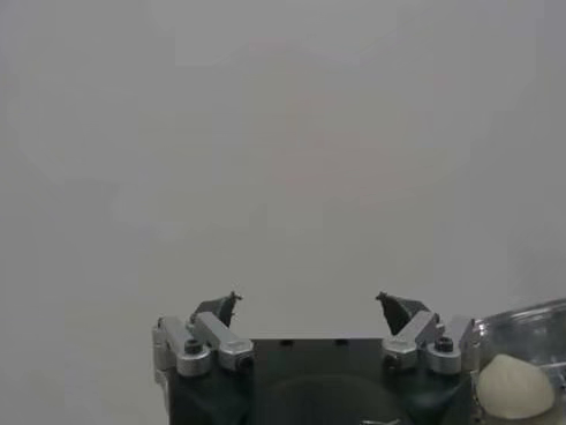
| the spot at pixel (34, 31) camera distance | 19.9 in. |
| lens-to-spot at pixel (385, 142) distance | 20.7 in. |
| camera depth of the spot at pixel (34, 322) | 20.6 in. |
| the spot at pixel (379, 37) camera range | 20.4 in. |
| estimated 3D distance, the spot at pixel (273, 44) to the spot at pixel (385, 142) | 8.1 in. |
| distance camera to the spot at pixel (273, 44) | 20.5 in. |
| the spot at pixel (413, 98) camera depth | 20.6 in. |
